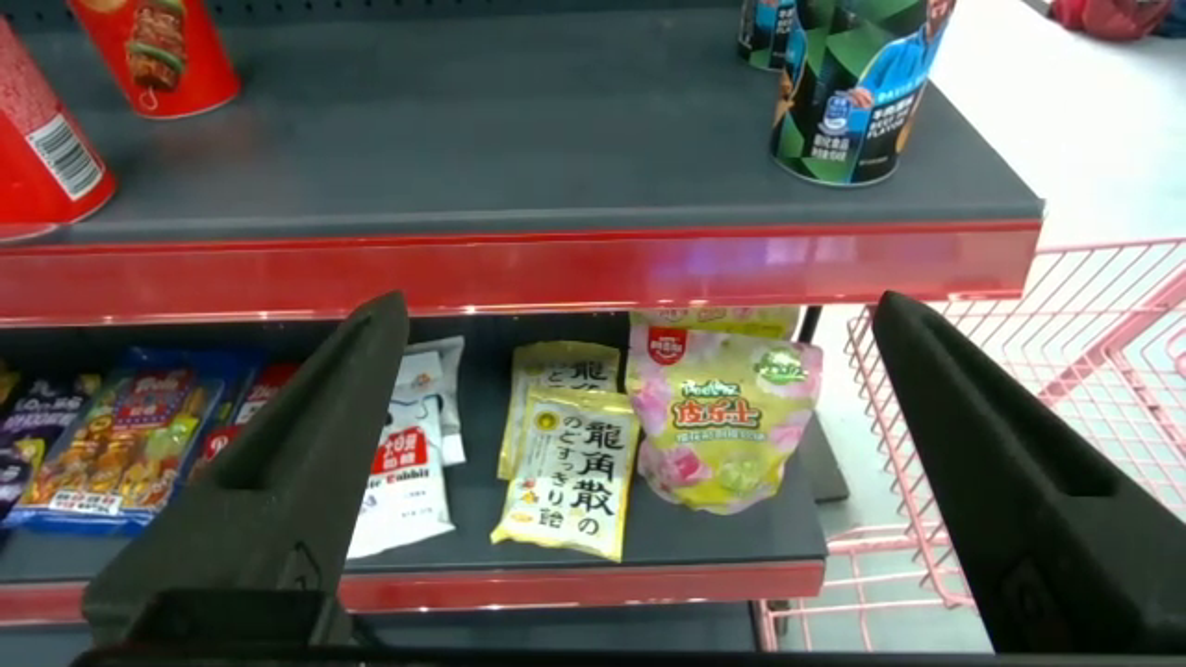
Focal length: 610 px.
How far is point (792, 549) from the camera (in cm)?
61.6
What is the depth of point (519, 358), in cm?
76.9
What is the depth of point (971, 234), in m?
0.300
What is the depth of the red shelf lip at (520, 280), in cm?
30.9
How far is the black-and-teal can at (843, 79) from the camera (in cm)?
28.6
